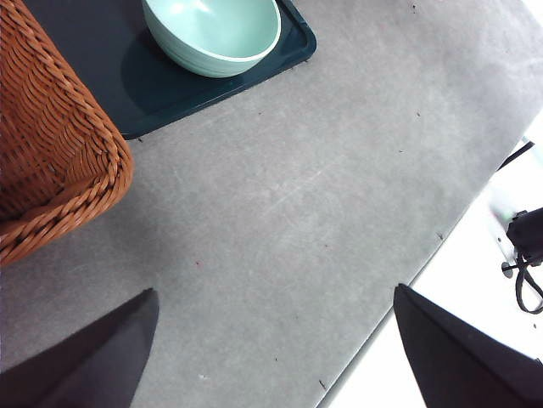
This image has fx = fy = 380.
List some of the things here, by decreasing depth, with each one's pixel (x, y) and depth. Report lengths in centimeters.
mint green bowl: [209, 38], 37.7 cm
dark tray: [109, 44], 32.6 cm
brown wicker basket: [64, 162], 26.1 cm

